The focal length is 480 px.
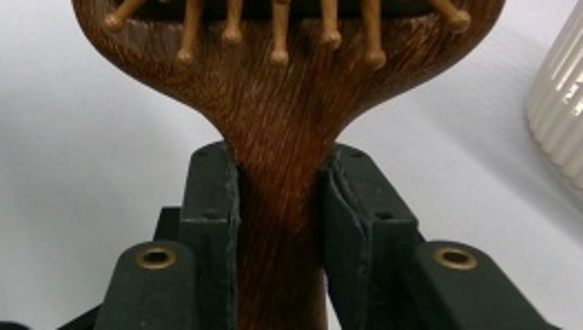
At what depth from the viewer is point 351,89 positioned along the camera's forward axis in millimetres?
81

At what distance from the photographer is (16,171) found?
208 mm

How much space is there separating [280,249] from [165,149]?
0.517ft

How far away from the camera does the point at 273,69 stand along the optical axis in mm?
80

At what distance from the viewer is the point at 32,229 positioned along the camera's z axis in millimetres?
190

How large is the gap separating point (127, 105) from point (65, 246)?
8.6cm

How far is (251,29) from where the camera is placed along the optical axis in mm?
79

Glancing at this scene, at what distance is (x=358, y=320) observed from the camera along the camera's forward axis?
2.93 inches

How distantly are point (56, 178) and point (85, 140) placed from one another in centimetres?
2.5

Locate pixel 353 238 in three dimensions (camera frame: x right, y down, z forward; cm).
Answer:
(0.9, 1.1, 7.4)

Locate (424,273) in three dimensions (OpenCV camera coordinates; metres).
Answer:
(0.017, 0.014, 0.065)

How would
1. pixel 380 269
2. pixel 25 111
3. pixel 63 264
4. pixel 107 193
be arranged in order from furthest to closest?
pixel 25 111 → pixel 107 193 → pixel 63 264 → pixel 380 269

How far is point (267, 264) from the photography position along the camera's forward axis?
8.3 centimetres

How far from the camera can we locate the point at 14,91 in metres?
0.239

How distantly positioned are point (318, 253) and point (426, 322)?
0.027 m

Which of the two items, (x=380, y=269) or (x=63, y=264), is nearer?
(x=380, y=269)

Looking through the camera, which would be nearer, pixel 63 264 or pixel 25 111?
pixel 63 264

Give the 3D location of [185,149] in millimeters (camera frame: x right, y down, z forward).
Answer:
(-52, -8, 229)

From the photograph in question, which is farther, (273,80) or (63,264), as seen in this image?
(63,264)

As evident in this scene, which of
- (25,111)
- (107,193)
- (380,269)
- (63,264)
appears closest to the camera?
(380,269)

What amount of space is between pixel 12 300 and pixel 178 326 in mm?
152

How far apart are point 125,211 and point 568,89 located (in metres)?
0.205

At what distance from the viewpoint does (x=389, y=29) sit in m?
0.079
